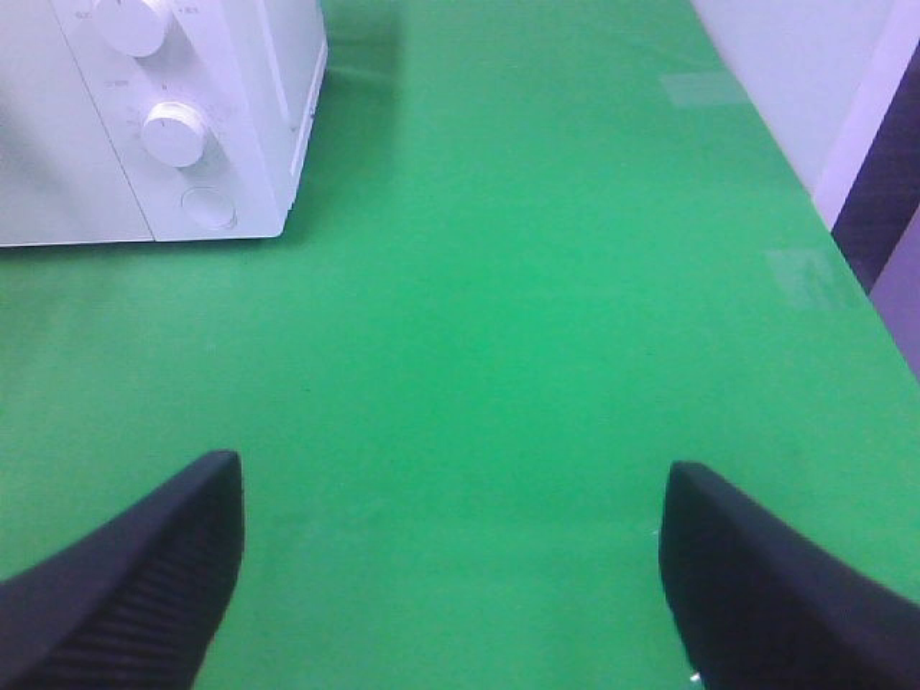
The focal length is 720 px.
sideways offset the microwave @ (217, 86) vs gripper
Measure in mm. Around 136 mm left.
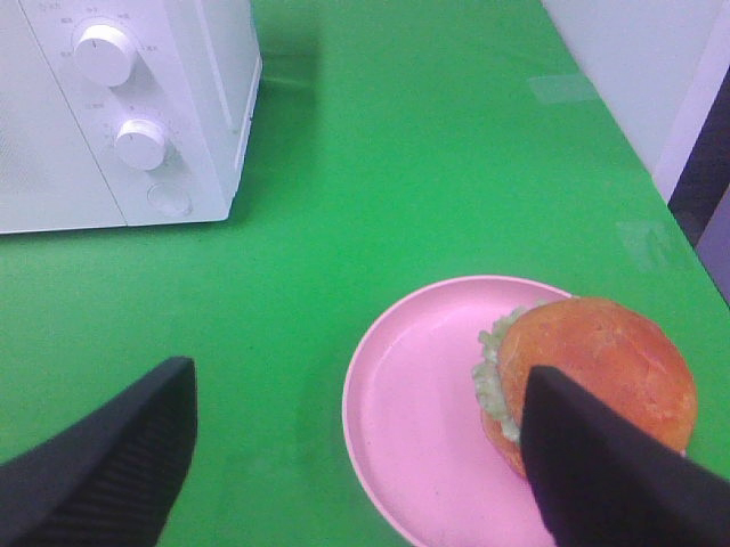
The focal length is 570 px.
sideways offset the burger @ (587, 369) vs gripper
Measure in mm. Around 117 mm right.
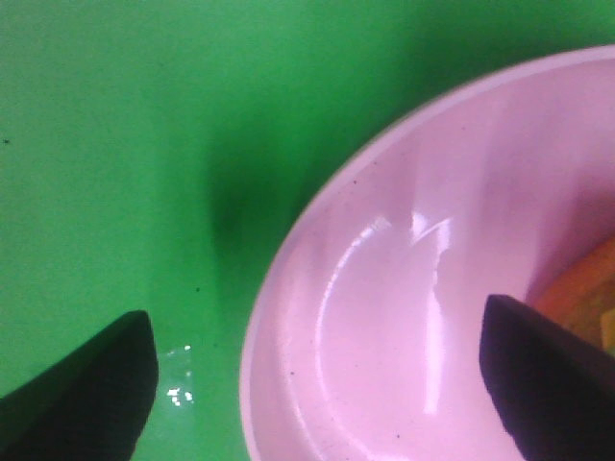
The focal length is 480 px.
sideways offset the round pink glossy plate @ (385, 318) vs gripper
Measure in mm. Around 26 mm right.
